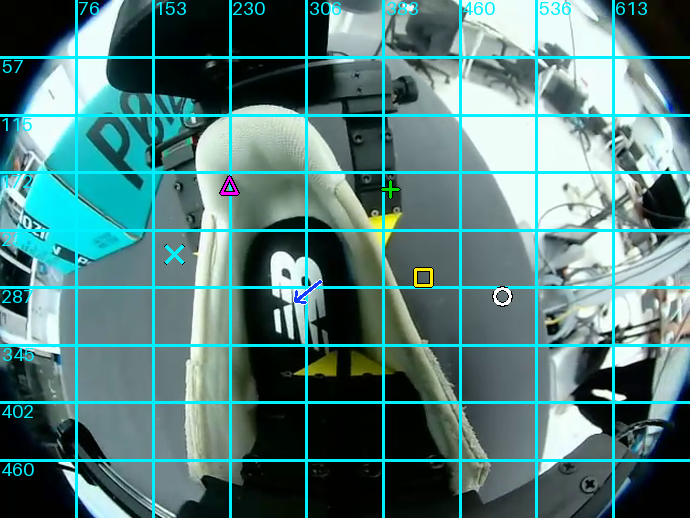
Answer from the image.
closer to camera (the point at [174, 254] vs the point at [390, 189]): the point at [390, 189]
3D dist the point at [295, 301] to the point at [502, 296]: 0.160 metres
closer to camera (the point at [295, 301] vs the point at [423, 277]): the point at [295, 301]
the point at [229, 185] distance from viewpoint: 0.077 metres
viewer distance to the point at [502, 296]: 0.155 metres
